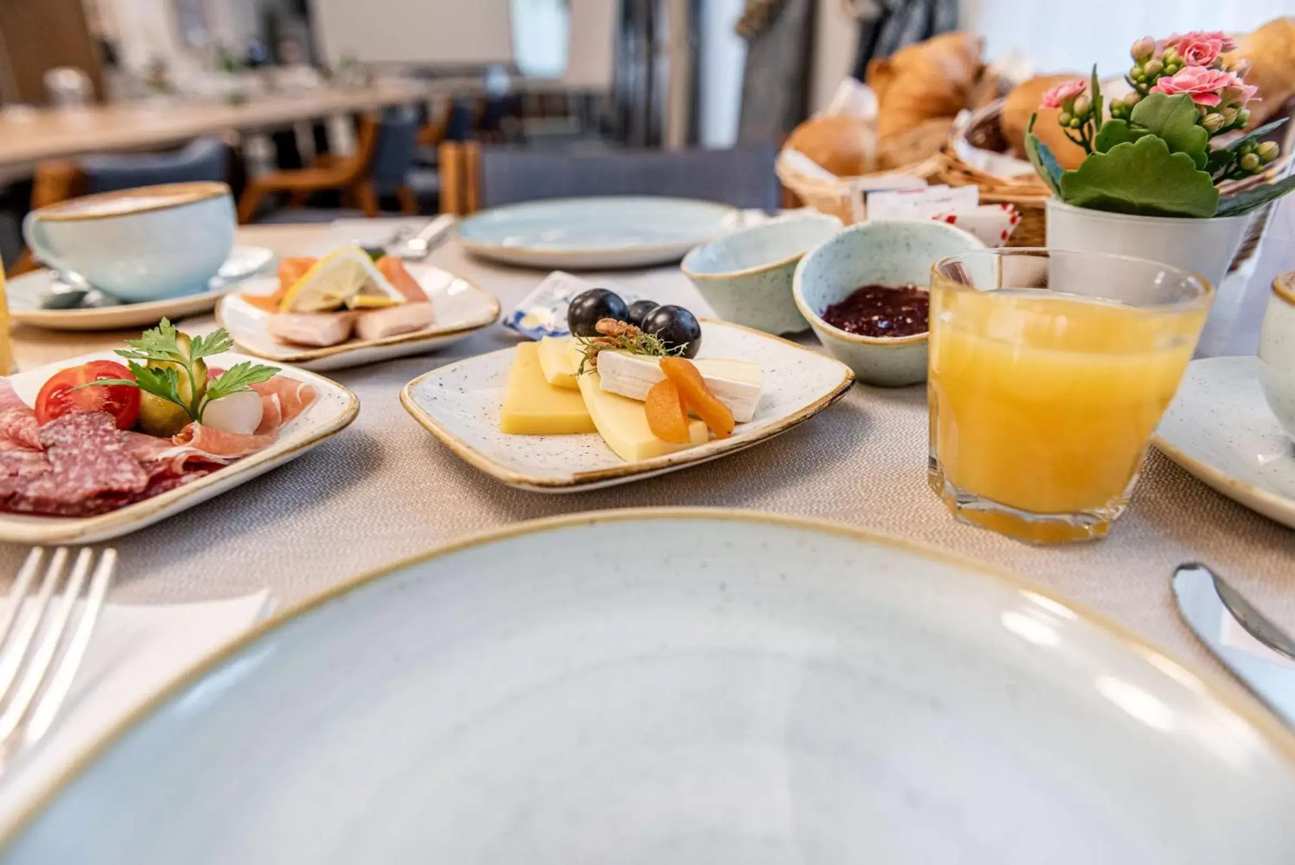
Operator: I need the length of the speckled ceramic dish seen at (587, 457).
Robot: 18.7 centimeters
Operator: Which object is physically larger, the smoked salmon plate seen at (351, 310) or the white coffee cup seen at (139, 237)?
Robot: the smoked salmon plate
Operator: Measure the background plate seen at (594, 232) for me, longest side.
Robot: 22.2 centimeters
Operator: I want to know how far the white coffee cup seen at (139, 237) is from the speckled ceramic dish seen at (587, 457).
Robot: 35.3 centimeters
Operator: Which is the far one, the white coffee cup seen at (139, 237) or the background plate seen at (594, 232)?
Robot: the background plate
